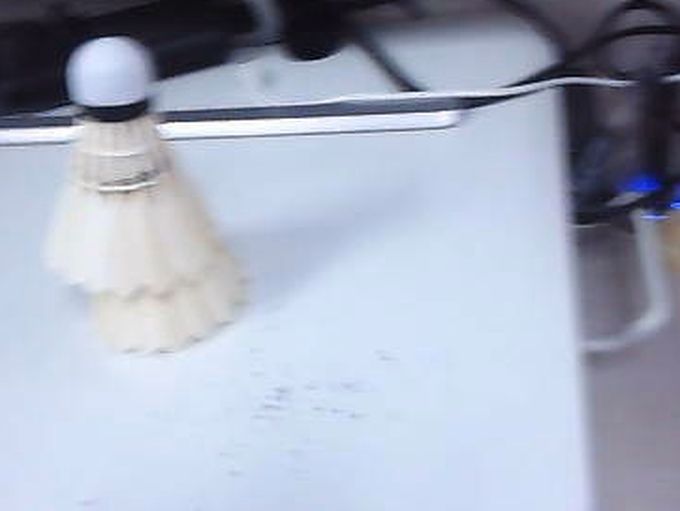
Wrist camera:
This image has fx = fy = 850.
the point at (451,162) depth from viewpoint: 40.4 cm
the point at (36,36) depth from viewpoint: 54.4 cm
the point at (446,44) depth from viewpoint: 51.5 cm
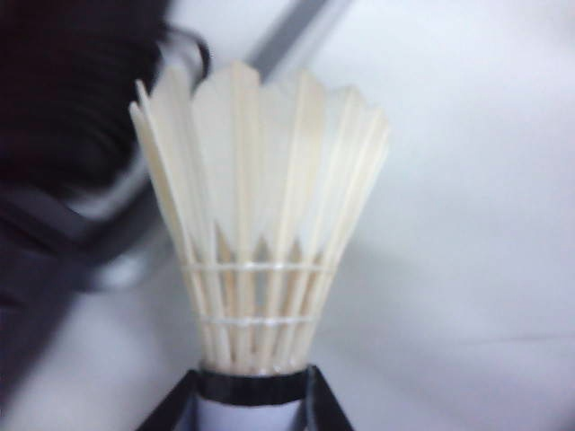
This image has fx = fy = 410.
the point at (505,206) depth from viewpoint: 13.4 cm
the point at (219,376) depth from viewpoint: 8.8 cm
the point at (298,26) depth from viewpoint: 17.6 cm
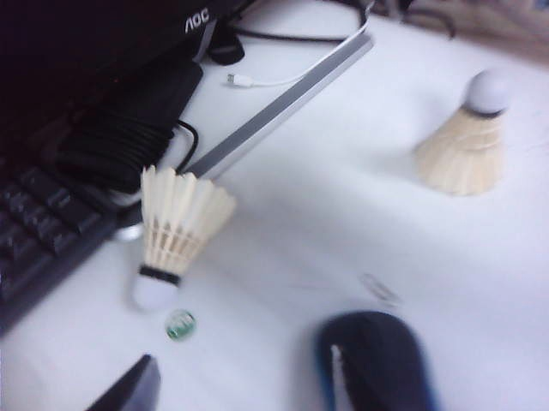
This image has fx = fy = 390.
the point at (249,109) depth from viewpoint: 36.3 cm
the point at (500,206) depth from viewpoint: 28.2 cm
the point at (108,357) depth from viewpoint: 23.8 cm
